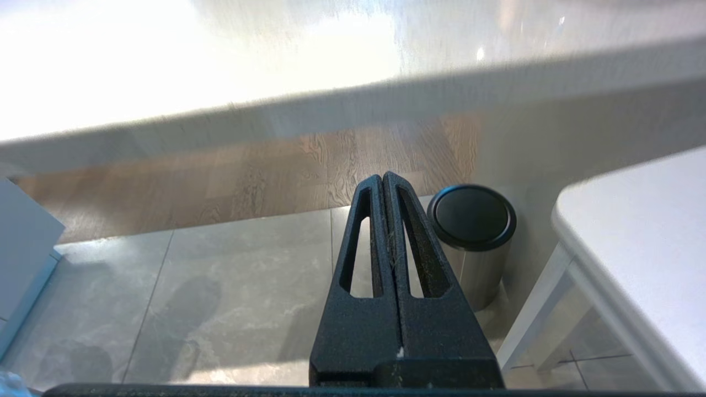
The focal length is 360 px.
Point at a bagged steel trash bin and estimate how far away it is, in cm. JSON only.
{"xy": [469, 210], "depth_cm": 87.2}
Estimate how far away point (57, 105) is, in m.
0.34
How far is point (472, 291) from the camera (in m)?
0.94
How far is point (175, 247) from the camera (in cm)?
127.8
